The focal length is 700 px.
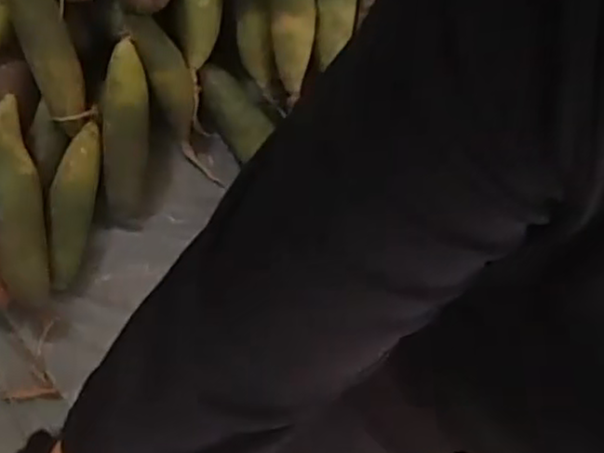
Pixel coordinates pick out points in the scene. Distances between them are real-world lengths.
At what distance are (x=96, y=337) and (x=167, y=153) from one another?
0.768 ft

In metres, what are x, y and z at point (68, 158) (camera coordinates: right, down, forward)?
(-0.258, -0.075, 0.737)

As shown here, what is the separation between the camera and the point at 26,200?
2.351 ft

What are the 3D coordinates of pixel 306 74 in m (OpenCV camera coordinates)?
(0.002, -0.178, 0.823)

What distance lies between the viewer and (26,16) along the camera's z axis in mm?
712

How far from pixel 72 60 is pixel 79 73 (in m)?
0.02

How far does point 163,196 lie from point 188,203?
0.03 m

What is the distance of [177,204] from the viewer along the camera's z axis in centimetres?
84.5

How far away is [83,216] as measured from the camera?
75.0 cm

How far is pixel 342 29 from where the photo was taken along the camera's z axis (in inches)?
32.57

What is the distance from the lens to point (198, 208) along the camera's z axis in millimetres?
858

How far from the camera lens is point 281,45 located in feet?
2.65

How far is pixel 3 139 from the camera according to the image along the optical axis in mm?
710

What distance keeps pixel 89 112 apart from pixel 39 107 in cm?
6.4

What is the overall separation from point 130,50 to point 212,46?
10.7 centimetres

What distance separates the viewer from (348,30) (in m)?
0.83

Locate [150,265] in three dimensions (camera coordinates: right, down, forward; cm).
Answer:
(-18.4, 4.7, 82.9)
